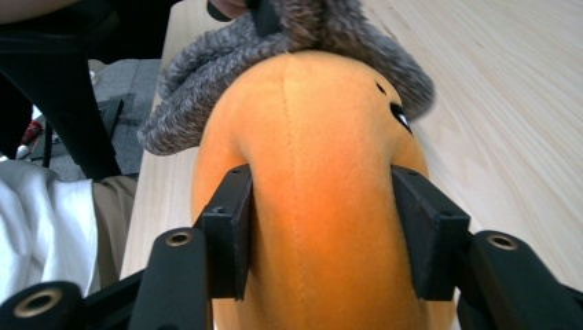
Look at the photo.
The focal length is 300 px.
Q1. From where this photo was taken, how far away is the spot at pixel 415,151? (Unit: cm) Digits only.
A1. 11.0

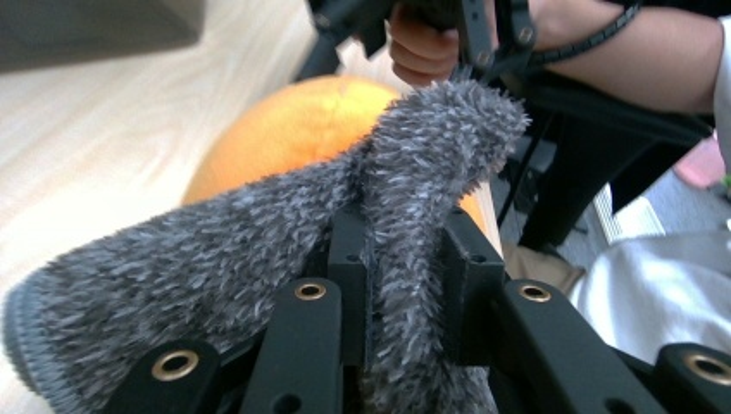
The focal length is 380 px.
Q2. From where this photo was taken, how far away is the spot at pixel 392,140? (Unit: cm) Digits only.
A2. 9.1

